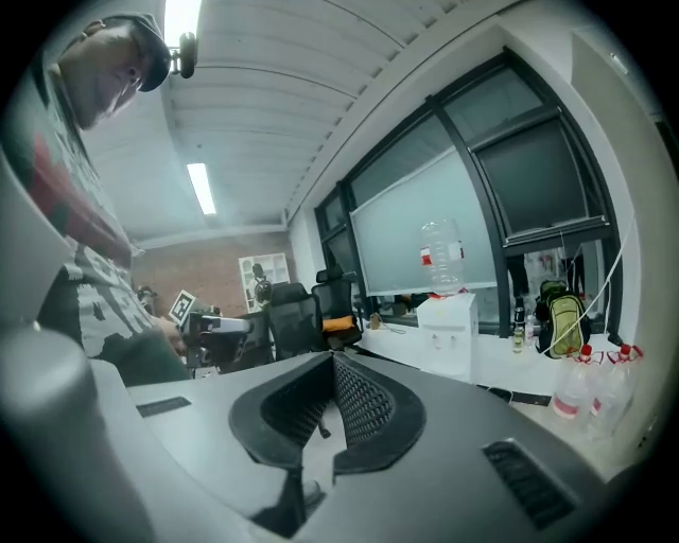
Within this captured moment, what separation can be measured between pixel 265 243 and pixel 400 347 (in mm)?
3224

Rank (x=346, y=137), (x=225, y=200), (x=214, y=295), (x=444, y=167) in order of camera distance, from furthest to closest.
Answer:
(x=214, y=295) > (x=225, y=200) > (x=346, y=137) > (x=444, y=167)

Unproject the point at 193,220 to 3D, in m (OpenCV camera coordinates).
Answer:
(-2.685, -0.931, 2.289)

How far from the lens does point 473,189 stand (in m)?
0.968

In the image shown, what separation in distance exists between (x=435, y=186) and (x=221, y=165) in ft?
8.294

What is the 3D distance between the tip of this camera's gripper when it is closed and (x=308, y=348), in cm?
136.6

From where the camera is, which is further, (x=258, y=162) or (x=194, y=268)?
(x=194, y=268)

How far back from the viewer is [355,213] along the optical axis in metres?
2.192

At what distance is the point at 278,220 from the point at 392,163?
2.760 meters

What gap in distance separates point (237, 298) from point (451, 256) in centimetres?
345.5

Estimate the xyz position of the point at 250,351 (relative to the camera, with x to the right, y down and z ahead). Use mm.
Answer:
(-729, 679, 1151)

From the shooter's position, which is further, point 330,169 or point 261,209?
point 261,209

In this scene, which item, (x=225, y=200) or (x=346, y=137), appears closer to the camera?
(x=346, y=137)

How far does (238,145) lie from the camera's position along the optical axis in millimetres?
1413

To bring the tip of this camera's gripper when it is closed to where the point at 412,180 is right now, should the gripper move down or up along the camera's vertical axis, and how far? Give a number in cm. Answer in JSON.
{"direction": "up", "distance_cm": 95.6}

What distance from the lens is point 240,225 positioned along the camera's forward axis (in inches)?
115.22

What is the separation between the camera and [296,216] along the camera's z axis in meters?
3.196

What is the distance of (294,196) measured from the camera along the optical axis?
112.60 inches

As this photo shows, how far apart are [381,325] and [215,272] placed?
314.9 cm

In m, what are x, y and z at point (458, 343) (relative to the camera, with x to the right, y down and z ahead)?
(0.622, 0.378, 0.671)

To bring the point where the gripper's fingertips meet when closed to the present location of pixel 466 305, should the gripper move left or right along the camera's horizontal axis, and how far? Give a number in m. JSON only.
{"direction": "right", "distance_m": 0.639}

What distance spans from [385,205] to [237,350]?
6.233ft

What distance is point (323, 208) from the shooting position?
3015 millimetres

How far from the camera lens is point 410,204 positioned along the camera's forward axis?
1.492 m

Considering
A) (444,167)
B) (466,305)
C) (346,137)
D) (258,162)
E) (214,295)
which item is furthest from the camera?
(214,295)

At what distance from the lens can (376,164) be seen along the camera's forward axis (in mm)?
1789

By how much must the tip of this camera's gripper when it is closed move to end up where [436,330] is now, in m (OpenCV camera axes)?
(0.544, 0.277, 0.661)
